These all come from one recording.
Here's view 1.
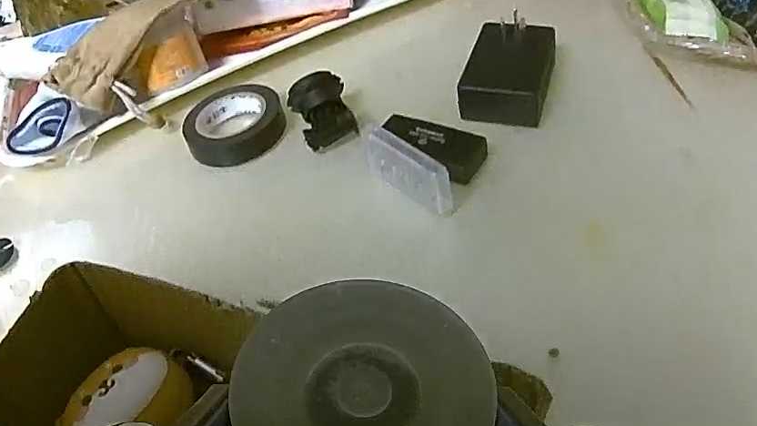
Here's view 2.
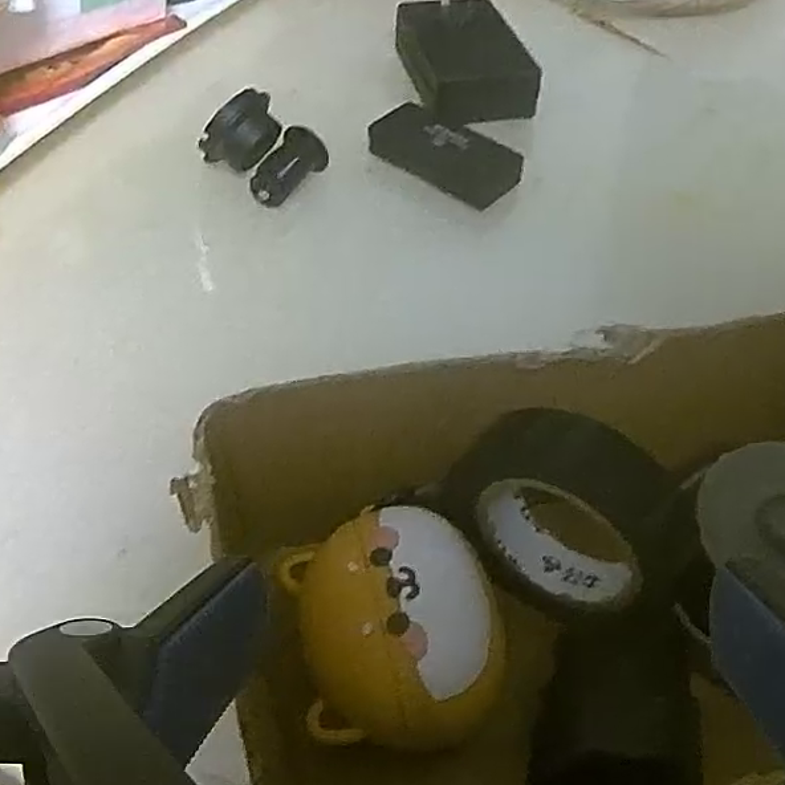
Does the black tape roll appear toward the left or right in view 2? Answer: Right
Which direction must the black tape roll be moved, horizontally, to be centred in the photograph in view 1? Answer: Right
